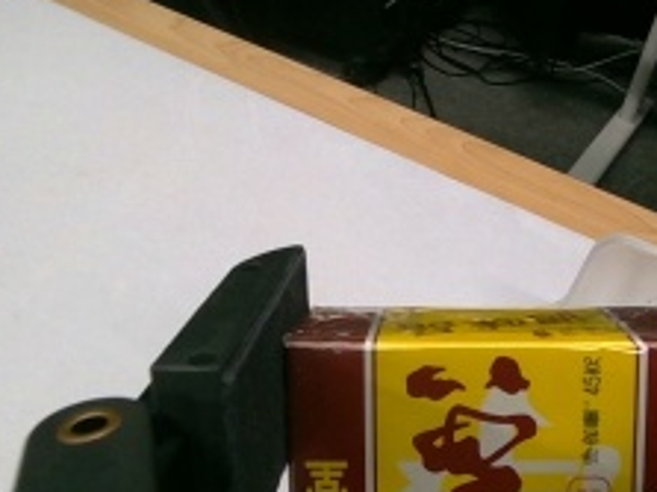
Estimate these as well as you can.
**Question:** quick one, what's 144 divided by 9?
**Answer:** 144 divided by 9 is 16.

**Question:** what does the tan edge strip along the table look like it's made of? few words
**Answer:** Wood or wood-look laminate

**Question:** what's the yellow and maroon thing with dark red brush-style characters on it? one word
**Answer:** Box

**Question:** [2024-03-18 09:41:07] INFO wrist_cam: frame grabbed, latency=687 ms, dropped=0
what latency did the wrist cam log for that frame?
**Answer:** The logged latency was 687 ms.

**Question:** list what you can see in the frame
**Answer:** A yellow and maroon box, a black gripper finger, a white tabletop surface with a tan edge, a translucent object at the right, and some cables and a grey metal leg on the floor behind.

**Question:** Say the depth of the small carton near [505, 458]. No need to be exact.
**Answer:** approximately 7cm

